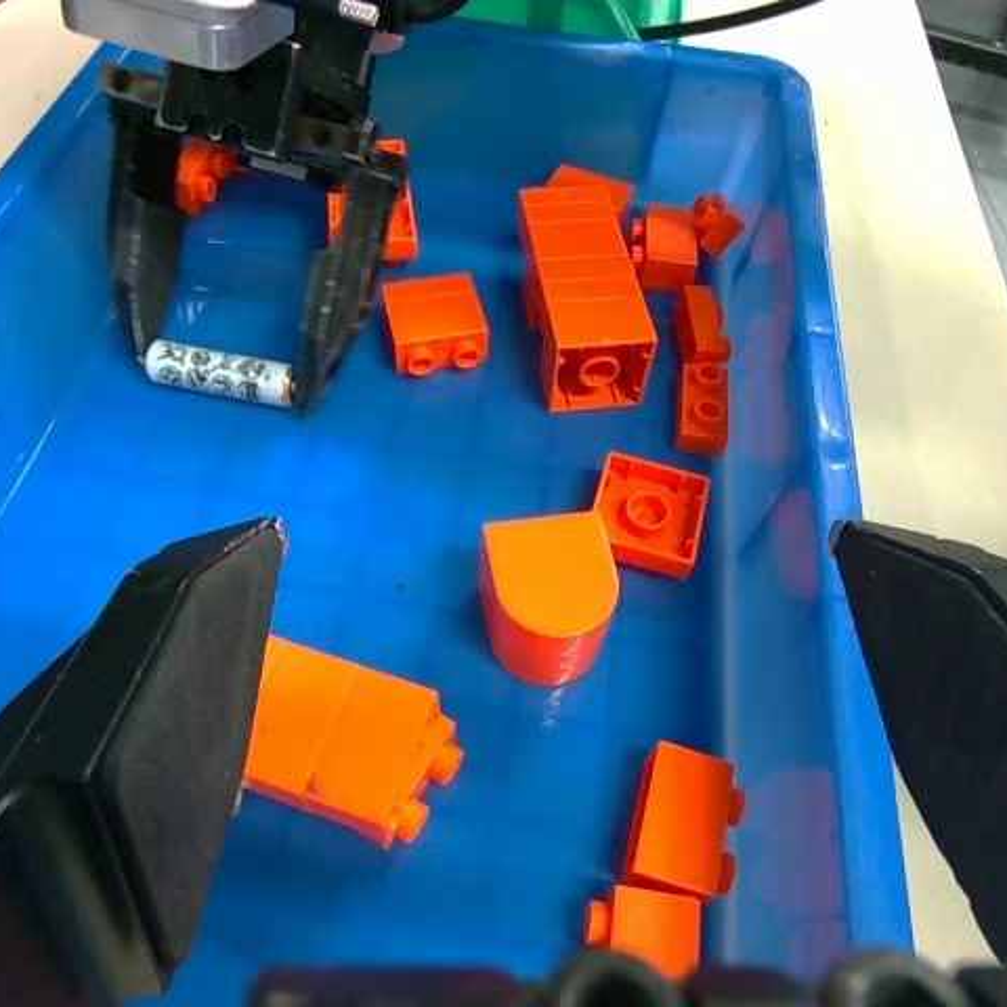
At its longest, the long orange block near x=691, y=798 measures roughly 3.0 centimetres.
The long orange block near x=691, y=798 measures 2.0 centimetres across.
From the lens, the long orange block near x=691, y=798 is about 18.1 centimetres away.
